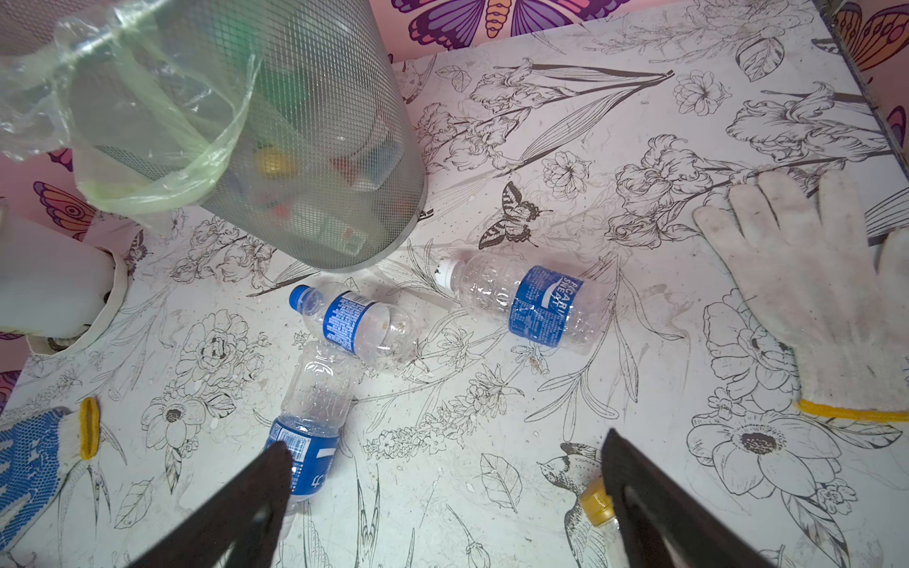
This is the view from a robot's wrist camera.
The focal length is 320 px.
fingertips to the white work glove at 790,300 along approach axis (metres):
0.182
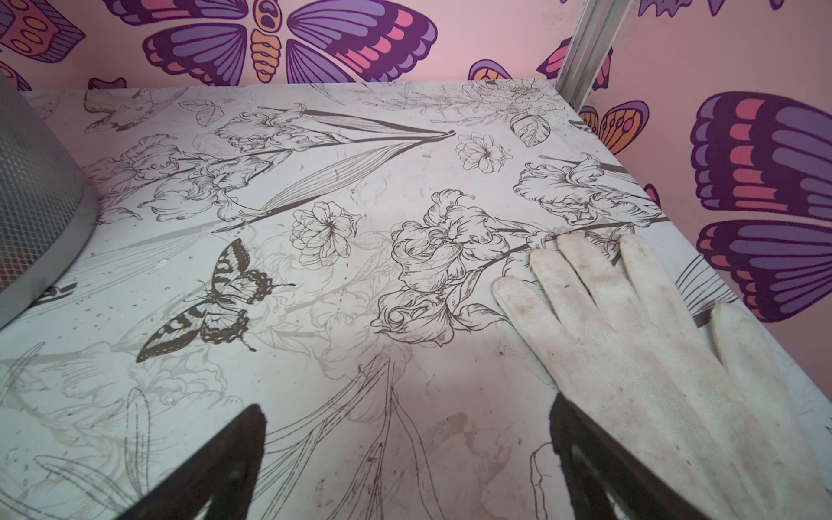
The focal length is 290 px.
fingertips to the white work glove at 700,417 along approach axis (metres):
0.043
